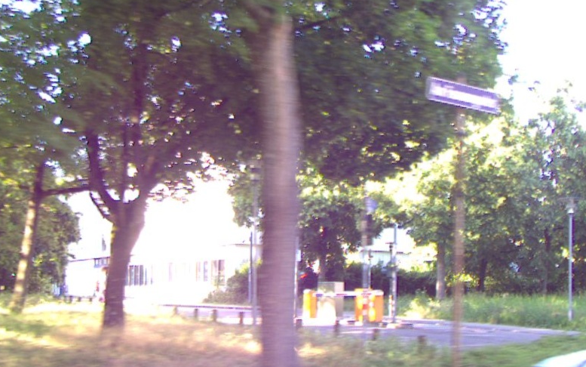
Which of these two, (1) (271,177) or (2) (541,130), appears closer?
(1) (271,177)

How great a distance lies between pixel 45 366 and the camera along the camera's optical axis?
10293mm

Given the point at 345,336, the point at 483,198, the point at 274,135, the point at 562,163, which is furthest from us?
the point at 562,163

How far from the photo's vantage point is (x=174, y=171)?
14952 mm

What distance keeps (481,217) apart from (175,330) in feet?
74.8

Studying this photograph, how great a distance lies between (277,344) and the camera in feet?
23.3

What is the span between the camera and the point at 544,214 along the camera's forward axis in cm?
3722

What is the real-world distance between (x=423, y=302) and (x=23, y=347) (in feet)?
73.4

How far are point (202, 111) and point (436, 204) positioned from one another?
2194 centimetres

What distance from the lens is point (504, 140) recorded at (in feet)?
112

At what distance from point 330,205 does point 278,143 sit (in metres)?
32.6

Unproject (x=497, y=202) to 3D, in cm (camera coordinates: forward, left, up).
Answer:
(3411, -896, -86)

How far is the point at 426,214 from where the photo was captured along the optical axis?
1315 inches

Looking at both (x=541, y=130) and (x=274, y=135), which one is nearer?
(x=274, y=135)

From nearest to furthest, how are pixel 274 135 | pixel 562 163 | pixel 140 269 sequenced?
pixel 274 135 < pixel 562 163 < pixel 140 269

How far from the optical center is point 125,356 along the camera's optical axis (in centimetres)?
1162

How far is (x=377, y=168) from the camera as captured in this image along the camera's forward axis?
16.5 metres

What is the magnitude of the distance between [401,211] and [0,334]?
2417 centimetres

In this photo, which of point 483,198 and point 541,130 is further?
point 541,130

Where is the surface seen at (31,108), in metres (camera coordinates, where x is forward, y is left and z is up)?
(9.81, 3.50, 0.96)

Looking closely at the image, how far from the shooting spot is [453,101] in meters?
7.35

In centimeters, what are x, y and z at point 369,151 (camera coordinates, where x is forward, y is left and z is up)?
(1650, -160, 65)

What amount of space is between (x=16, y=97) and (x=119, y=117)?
5649 mm
